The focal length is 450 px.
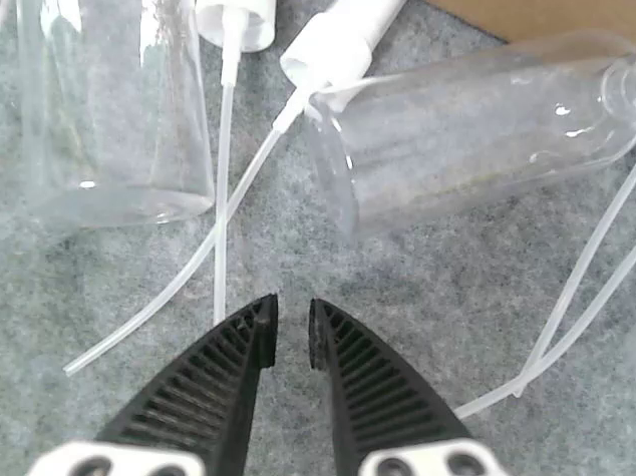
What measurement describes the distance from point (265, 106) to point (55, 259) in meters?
0.09

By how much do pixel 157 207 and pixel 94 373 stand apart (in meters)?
0.06

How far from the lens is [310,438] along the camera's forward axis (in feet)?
0.53

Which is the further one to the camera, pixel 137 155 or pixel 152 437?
pixel 137 155

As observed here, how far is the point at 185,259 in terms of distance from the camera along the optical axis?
0.16 meters

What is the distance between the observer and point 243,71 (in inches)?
6.68

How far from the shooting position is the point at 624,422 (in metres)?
0.17

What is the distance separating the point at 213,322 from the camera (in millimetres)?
160

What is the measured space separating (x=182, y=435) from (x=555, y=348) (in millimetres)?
140

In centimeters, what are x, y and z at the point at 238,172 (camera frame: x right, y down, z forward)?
(-2.9, -2.4, 16.6)

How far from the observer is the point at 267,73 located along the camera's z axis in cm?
17.1

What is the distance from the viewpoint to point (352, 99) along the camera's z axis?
5.82 inches

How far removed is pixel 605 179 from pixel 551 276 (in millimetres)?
44

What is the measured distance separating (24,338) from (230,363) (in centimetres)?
9.3

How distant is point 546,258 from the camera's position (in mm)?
170

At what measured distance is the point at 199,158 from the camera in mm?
155

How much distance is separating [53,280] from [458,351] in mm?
145

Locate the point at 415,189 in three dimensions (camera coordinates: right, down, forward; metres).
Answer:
(0.032, -0.016, 0.149)

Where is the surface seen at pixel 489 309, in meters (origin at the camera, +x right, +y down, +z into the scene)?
(0.064, 0.026, 0.167)

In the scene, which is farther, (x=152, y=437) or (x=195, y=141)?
(x=195, y=141)
